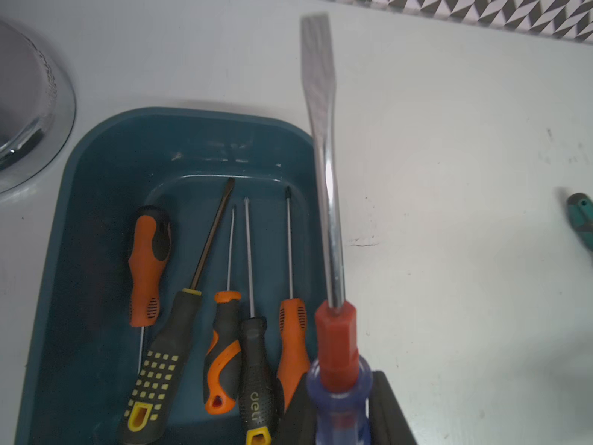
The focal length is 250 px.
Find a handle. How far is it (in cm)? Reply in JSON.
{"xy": [223, 361], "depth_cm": 18.1}
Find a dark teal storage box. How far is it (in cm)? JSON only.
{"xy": [160, 157], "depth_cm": 20.1}
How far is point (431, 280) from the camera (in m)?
0.263
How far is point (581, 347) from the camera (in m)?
0.283
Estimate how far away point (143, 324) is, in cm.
18.4
